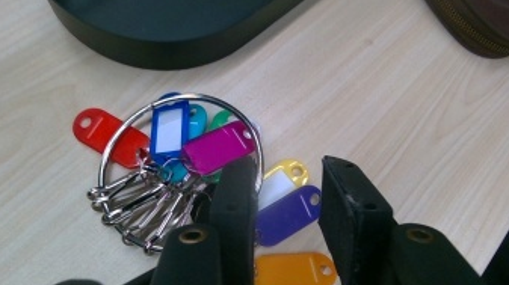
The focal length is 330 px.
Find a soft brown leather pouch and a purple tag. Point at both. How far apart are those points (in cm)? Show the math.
Soft brown leather pouch: pixel (497, 15), depth ≈ 22.5 cm
Purple tag: pixel (290, 213), depth ≈ 18.0 cm
Gap across the image ≈ 19.7 cm
Depth gap = 22.5 − 18.0 = 4.5 cm
Total distance = √(gap across the image² + depth gap²) = √(19.7² + 4.5²) = 20.2 cm
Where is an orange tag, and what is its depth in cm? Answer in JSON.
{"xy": [289, 272], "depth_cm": 16.9}
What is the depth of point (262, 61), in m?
0.21
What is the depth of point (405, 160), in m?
0.21
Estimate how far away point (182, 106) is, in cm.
18.8
